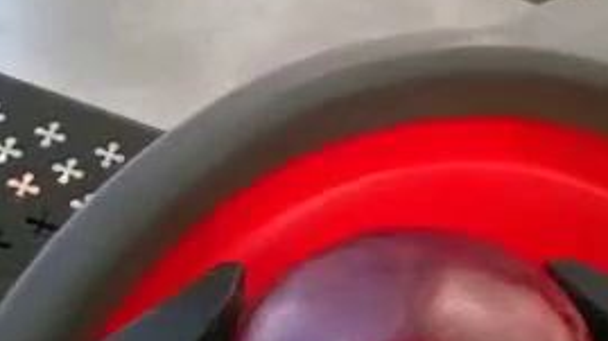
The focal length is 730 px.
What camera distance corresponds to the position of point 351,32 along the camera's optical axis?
1.61 meters

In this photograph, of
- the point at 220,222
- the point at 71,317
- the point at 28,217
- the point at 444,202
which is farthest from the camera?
the point at 28,217

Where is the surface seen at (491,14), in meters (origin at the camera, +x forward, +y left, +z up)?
(1.769, -0.462, 0.383)

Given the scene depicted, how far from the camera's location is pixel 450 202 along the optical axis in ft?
0.47

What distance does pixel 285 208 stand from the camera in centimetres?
12.6

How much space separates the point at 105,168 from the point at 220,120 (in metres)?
0.08

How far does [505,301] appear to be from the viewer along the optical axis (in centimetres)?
8.1

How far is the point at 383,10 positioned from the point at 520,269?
1637 millimetres

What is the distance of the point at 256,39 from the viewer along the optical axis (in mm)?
1522

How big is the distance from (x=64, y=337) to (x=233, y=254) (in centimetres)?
3.2

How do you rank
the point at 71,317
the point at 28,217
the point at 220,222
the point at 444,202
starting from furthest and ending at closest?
the point at 28,217 > the point at 444,202 > the point at 220,222 > the point at 71,317

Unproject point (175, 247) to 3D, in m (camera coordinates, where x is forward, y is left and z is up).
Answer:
(0.112, 0.019, -0.012)

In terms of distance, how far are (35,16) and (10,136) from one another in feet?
4.32

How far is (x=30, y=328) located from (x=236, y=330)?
26 millimetres

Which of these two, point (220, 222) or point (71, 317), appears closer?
point (71, 317)

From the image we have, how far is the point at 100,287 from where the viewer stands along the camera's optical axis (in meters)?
0.10

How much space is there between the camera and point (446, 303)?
8.0 centimetres

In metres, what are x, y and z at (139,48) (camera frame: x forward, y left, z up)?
(1.430, 0.318, 0.238)

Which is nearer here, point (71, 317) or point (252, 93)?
point (71, 317)

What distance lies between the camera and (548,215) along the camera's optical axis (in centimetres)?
14.8

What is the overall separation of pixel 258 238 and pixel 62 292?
35mm

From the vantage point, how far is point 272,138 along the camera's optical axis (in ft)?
0.40
